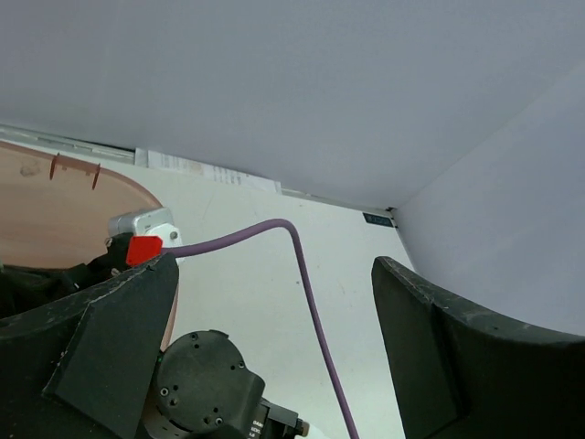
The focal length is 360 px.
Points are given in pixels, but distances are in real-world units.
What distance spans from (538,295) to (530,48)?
490 mm

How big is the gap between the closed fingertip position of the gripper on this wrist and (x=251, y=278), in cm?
49.0

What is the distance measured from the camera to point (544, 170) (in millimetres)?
756

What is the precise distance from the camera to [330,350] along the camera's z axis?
0.631 m

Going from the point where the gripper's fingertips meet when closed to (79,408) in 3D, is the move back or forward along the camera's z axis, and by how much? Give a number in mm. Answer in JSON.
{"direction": "back", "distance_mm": 67}

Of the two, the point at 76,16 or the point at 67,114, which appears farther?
the point at 67,114

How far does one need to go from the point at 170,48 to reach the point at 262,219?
346 mm

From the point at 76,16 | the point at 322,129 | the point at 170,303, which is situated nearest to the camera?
the point at 170,303

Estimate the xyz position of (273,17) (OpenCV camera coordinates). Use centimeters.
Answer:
(-1.8, -30.2, 52.5)

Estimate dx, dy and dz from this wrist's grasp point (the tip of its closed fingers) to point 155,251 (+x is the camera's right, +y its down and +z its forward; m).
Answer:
(-0.077, 0.001, 0.078)

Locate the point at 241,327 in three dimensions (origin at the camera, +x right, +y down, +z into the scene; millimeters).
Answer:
(-69, 165, 564)

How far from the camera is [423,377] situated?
9.5 cm

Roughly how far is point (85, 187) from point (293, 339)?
39.1 centimetres

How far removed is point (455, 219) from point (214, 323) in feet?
2.208

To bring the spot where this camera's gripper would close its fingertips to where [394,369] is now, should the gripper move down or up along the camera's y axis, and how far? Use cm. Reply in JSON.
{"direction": "down", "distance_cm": 3.3}

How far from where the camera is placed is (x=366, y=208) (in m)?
1.008

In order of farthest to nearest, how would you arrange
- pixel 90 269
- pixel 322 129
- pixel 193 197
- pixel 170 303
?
1. pixel 322 129
2. pixel 193 197
3. pixel 90 269
4. pixel 170 303

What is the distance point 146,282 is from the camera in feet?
0.396

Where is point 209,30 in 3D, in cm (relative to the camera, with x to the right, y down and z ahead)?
(-11.1, -28.2, 52.2)

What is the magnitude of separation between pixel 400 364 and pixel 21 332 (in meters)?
0.101

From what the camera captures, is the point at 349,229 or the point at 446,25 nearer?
the point at 446,25

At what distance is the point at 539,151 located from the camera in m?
0.769

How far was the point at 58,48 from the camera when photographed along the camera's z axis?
495mm

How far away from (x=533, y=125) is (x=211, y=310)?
78.4cm

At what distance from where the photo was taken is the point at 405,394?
10.9 cm

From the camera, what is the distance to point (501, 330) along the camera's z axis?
71mm
